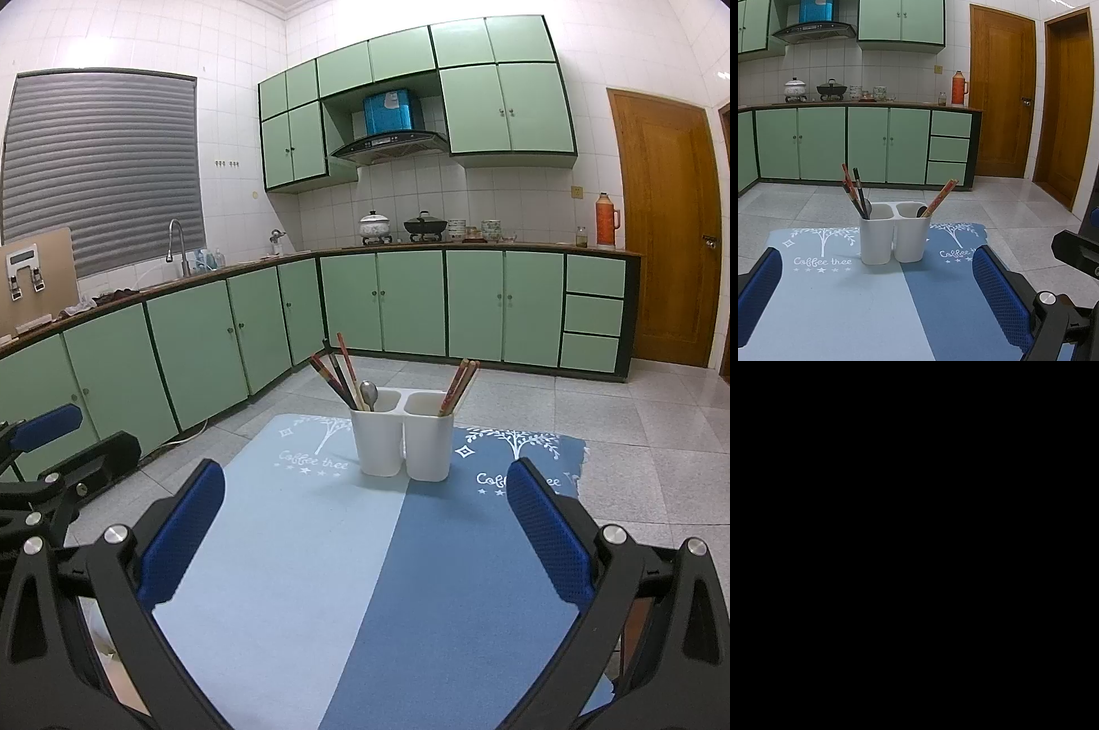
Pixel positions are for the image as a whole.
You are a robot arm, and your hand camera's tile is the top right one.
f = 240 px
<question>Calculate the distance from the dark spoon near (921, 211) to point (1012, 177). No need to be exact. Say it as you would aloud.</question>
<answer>two hundred seventy-four centimetres</answer>
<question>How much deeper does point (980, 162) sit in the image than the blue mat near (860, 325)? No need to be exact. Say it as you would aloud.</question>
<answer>two hundred fifty-one centimetres</answer>
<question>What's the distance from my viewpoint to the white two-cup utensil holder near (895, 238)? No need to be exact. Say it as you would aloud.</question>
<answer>fifty-two centimetres</answer>
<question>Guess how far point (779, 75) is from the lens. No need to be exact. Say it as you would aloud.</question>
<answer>two hundred twenty-three centimetres</answer>
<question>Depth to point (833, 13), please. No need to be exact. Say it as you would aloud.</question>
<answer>one hundred ninety-three centimetres</answer>
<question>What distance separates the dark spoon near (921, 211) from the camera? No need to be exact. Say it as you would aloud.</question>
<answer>fifty-four centimetres</answer>
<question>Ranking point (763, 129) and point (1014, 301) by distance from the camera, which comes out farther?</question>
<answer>point (763, 129)</answer>
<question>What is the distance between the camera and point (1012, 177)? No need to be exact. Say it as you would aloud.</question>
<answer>two hundred ninety-nine centimetres</answer>
